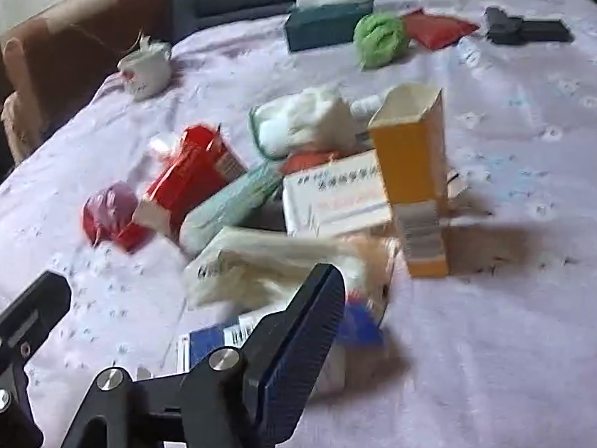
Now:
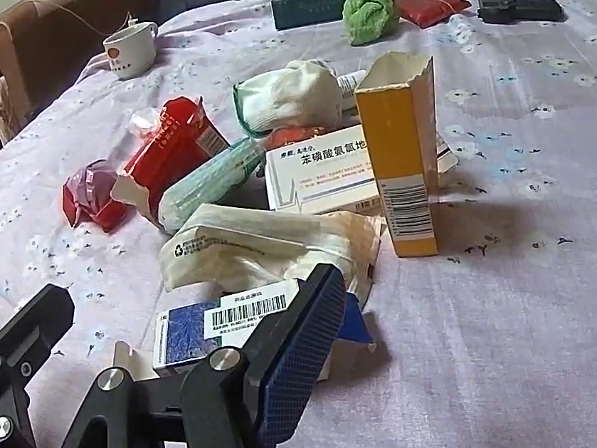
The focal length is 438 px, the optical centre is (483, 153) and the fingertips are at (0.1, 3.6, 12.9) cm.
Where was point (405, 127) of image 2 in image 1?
[417, 154]
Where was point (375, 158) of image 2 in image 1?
[388, 183]
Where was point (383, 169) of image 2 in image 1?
[397, 195]
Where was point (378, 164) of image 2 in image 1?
[391, 189]
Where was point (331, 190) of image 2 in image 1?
[346, 214]
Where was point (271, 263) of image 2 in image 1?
[290, 285]
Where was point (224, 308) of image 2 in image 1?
[242, 325]
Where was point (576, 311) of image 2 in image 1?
[581, 326]
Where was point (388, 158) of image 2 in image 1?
[401, 183]
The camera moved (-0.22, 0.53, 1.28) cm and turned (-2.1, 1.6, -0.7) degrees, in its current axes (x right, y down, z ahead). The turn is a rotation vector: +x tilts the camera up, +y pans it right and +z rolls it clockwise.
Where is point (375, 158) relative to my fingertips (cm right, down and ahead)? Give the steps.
Match in image 1: (388, 183)
Lens distortion: small
Corrected for the turn = (388, 183) rotated by (2.1, -1.6, 0.7) degrees = (375, 166)
Shift in y = 166 - 158 = 8 px, too small to triangulate
Depth by eye ~ 20.0 cm
Right of the camera = (x - centre x) * depth / focal length = (375 - 483) * 20.0 / 438 = -4.9 cm
Down from the camera = (y - centre y) * depth / focal length = (158 - 153) * 20.0 / 438 = 0.2 cm
Offset = (right, down, depth) - fingertips = (-4.9, 0.2, 20.0) - (0.1, 3.6, 12.9) = (-5.0, -3.4, 7.1) cm
Would closing now pinch that exact spot? no
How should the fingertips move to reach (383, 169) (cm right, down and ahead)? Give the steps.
Match in image 1: (397, 195)
Lens distortion: small
Corrected for the turn = (397, 195) rotated by (2.1, -1.6, 0.7) degrees = (384, 178)
Shift in y = 178 - 169 = 9 px, too small to triangulate
Depth by eye ~ 20.4 cm
Right of the camera = (x - centre x) * depth / focal length = (383 - 483) * 20.4 / 438 = -4.7 cm
Down from the camera = (y - centre y) * depth / focal length = (169 - 153) * 20.4 / 438 = 0.7 cm
Offset = (right, down, depth) - fingertips = (-4.7, 0.7, 20.4) - (0.1, 3.6, 12.9) = (-4.8, -2.9, 7.5) cm
Would closing now pinch that exact spot? no
